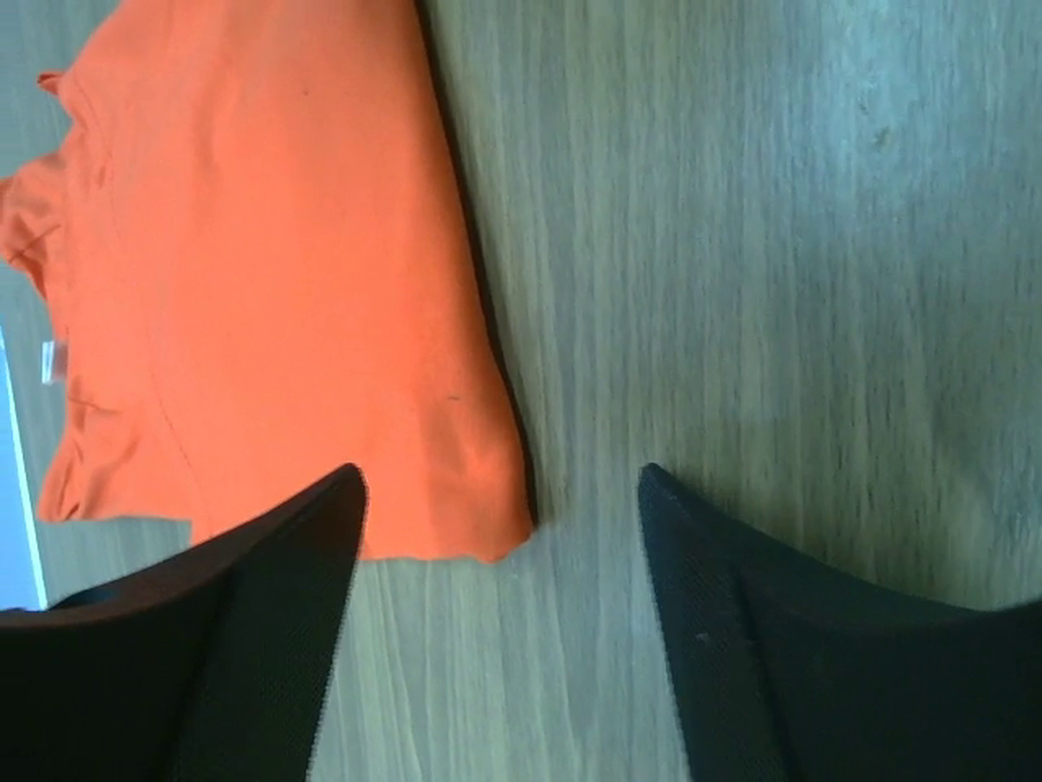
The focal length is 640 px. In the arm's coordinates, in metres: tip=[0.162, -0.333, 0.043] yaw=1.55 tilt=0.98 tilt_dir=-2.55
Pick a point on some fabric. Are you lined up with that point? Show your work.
Fabric: pixel (240, 235)
Spot straight below the gripper: (578, 447)
Gap right in the picture ≈ -0.149 m
Gap up in the picture ≈ 0.066 m
Picture right, in the arm's axes = (cos(yaw), sin(yaw)) = (cos(1.55), sin(1.55)) = (0.021, 1.000)
Picture up, in the arm's axes = (-sin(yaw), cos(yaw)) = (-1.000, 0.021)
Move = gap right * picture right + gap up * picture up = -0.149 * (0.021, 1.000) + 0.066 * (-1.000, 0.021) = (-0.069, -0.148) m
Goal = tip + move = (0.162, -0.333) + (-0.069, -0.148) = (0.093, -0.481) m
Distance to move = sqrt((-0.069)^2 + (-0.148)^2) = 0.163 m
Lined up (within 0.02 m)? 0.163 >= 0.02, so no
